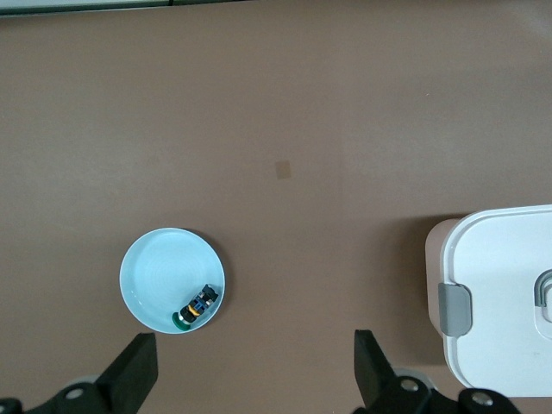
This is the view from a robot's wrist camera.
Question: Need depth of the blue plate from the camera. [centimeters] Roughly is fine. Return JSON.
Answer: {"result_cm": 59}

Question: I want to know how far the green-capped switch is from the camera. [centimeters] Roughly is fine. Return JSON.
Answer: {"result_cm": 55}

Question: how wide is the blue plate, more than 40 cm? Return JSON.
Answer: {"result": false}

